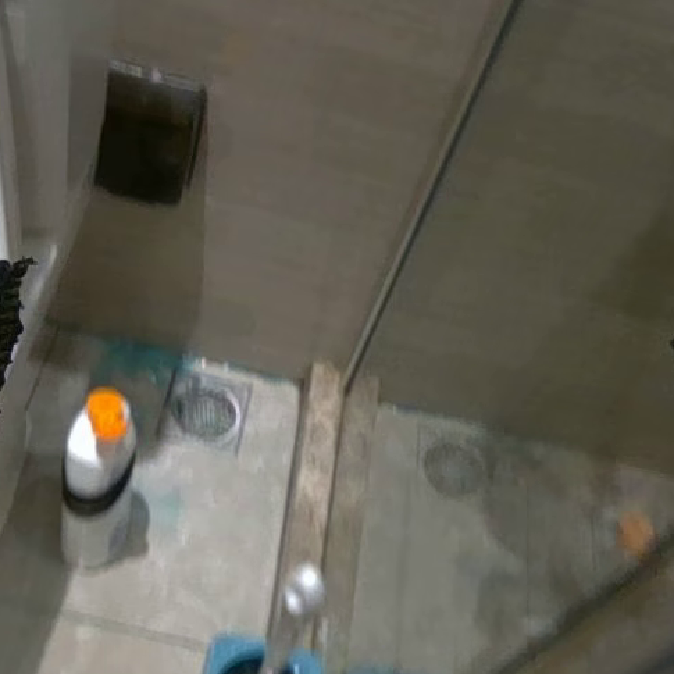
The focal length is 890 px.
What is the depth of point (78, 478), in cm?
81.3
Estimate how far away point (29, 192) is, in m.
0.58
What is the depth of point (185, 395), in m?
1.12
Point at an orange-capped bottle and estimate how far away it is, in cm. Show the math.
Pixel: (96, 475)
Opposite edges: (63, 474), (129, 480)
Apparent span = √((129 − 63)² + (480 − 474)²) = 66 px
Actual span ≈ 6.2 cm
Depth = focal length × actual span ÷ apparent span = 890 × 6.2 ÷ 66 = 83.6 cm
